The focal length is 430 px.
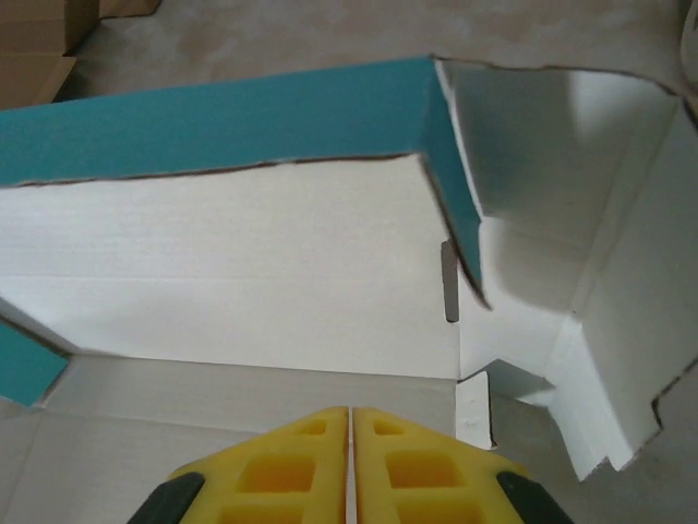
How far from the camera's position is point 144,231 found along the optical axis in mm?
110

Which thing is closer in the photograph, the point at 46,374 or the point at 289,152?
the point at 289,152

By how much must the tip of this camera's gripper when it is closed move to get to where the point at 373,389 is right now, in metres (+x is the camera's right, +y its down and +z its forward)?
(0.009, 0.014, 0.080)

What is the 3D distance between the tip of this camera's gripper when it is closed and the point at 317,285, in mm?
42

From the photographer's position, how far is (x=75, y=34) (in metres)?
0.326

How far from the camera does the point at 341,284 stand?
0.118m

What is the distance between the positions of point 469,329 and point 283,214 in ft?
0.229

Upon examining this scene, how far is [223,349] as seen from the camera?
0.584 ft

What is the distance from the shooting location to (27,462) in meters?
0.195

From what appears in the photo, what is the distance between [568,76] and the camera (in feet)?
0.202

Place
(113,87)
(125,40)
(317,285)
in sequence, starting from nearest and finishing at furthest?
(317,285), (113,87), (125,40)

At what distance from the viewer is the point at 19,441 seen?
201mm

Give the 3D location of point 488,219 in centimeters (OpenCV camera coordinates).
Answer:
(2.9, -1.0, 8.9)

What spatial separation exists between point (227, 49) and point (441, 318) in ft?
0.842

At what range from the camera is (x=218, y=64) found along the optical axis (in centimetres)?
28.6

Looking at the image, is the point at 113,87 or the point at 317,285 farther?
the point at 113,87

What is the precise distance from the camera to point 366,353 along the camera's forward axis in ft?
0.519

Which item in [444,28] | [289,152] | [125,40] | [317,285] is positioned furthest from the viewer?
[125,40]

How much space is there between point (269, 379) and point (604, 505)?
0.130 meters

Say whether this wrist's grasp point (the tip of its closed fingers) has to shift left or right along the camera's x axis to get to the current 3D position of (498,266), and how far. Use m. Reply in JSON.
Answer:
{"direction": "right", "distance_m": 0.034}

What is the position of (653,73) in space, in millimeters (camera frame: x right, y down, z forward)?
(147, -93, 204)

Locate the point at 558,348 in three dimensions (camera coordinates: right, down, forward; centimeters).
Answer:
(6.2, 2.4, 12.6)

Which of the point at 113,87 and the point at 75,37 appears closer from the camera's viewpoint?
the point at 113,87

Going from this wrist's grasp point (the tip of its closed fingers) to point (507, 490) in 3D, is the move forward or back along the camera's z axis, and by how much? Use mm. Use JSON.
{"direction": "back", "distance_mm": 34}

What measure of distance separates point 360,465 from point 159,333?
13.1 centimetres

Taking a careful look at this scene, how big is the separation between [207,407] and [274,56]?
0.217 metres

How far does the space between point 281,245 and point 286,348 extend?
0.235ft
